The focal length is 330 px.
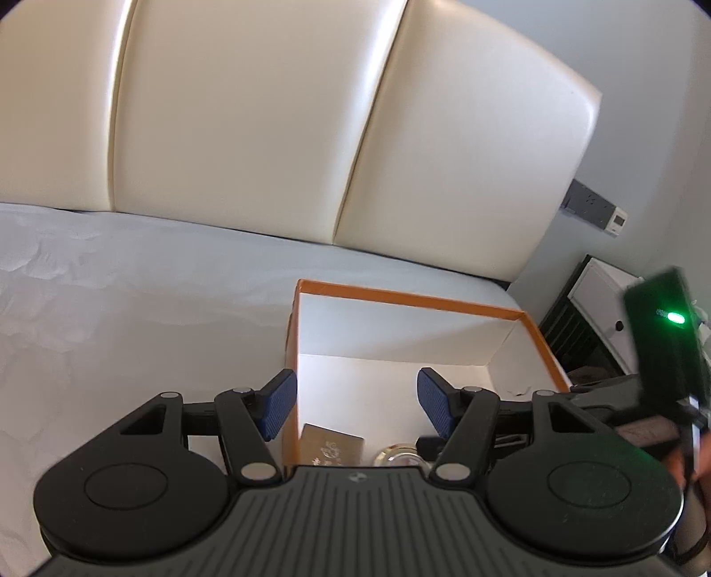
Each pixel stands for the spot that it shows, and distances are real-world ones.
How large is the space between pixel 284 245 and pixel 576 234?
0.788 m

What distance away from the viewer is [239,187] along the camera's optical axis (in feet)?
1.767

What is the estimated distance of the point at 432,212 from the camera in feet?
1.997

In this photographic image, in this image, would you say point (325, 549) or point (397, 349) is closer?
point (325, 549)

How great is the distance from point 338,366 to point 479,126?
468mm

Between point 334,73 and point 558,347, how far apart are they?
1.113 meters

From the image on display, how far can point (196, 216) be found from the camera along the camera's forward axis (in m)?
0.556

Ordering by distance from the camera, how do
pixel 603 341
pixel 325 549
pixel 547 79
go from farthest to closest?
pixel 603 341 → pixel 547 79 → pixel 325 549

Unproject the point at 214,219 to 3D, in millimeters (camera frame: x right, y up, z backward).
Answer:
(-267, 143, -567)

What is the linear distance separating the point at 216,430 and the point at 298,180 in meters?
0.522

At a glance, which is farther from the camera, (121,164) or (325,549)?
(121,164)

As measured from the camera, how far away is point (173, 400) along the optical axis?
0.085 metres

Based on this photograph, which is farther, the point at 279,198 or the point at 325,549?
the point at 279,198

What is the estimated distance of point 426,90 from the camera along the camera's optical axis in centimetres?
46.6

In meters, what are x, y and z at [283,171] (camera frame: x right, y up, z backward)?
(-0.129, 0.214, -0.533)

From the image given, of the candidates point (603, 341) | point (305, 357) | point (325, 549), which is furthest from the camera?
point (603, 341)

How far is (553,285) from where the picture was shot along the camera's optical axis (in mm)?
897

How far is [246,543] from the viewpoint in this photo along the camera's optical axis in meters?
0.041

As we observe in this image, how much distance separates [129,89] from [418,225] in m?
0.603

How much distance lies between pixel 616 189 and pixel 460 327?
0.778m

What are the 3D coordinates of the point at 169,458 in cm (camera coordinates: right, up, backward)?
(-4.1, -3.5, -5.8)

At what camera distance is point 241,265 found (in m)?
0.516

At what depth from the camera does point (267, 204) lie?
566mm
